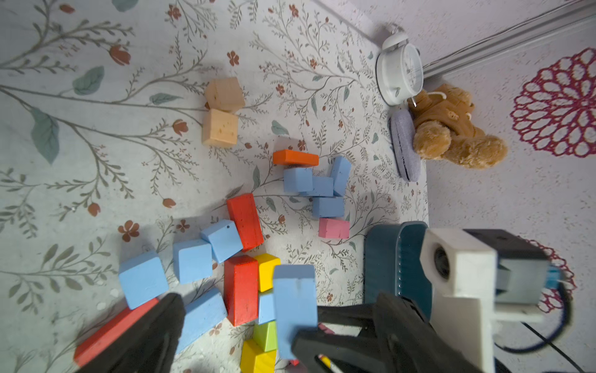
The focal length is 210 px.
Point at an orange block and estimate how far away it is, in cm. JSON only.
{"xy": [295, 157], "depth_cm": 28.2}
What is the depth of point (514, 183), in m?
0.53
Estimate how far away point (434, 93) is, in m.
0.57
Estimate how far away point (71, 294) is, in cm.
16.9
